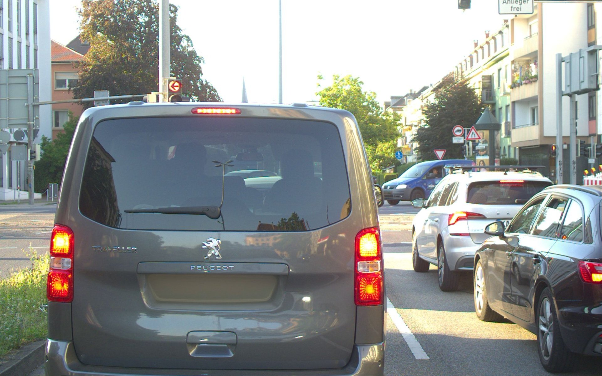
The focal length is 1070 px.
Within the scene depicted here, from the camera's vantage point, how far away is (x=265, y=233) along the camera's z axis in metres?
5.44

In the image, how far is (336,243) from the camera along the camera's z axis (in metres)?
5.52

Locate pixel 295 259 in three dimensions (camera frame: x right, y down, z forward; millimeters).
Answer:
(-19, 384, 5498)

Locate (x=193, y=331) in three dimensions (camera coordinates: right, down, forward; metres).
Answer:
(-0.54, 0.75, 5.51)

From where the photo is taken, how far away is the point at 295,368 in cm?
550

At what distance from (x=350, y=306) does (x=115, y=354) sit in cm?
123

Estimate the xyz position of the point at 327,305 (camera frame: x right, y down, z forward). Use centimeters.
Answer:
(15, 62, 549)

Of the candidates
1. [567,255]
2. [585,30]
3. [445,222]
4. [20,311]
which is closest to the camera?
[567,255]

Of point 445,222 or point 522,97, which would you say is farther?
point 522,97

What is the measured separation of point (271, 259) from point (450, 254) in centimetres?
811

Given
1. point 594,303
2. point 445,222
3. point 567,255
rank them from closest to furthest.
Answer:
point 594,303
point 567,255
point 445,222

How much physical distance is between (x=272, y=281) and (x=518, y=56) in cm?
7501

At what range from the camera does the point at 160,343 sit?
5489 millimetres

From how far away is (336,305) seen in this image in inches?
217

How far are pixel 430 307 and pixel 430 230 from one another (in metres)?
3.48

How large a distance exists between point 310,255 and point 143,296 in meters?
0.89

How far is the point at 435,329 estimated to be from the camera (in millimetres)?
10515

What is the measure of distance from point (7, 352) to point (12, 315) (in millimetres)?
1892

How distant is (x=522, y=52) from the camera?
239ft

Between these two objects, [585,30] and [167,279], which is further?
[585,30]

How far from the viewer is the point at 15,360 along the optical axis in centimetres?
798

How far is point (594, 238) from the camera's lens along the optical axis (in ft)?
25.2

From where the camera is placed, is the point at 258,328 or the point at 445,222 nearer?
the point at 258,328
